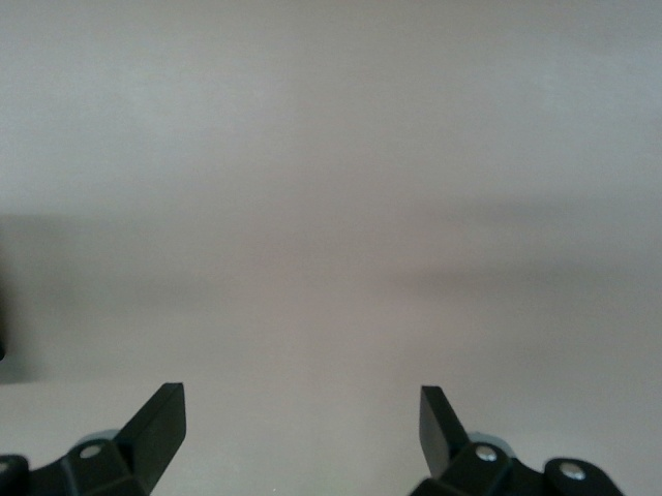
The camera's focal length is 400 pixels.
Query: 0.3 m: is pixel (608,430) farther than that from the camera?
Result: Yes
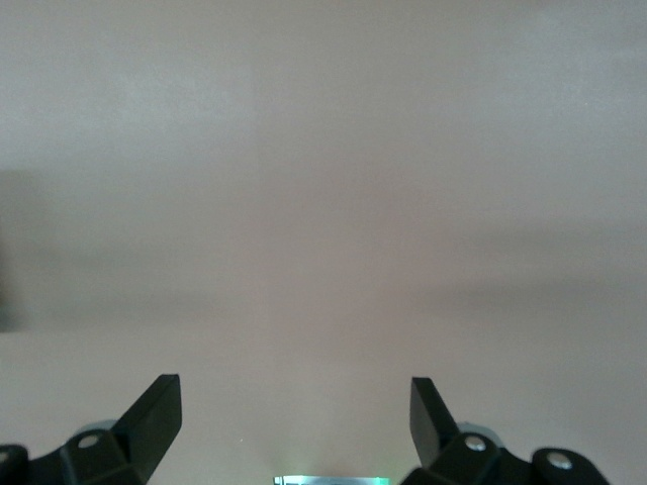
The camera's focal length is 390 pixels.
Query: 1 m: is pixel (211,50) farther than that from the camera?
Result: No
